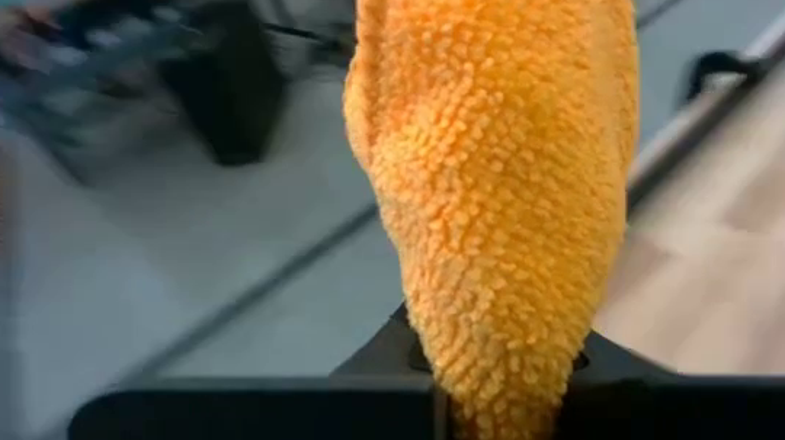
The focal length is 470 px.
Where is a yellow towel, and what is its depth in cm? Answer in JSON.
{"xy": [490, 95], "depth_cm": 6.7}
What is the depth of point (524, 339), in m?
0.06
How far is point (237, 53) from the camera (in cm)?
207.9
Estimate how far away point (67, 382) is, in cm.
149.5
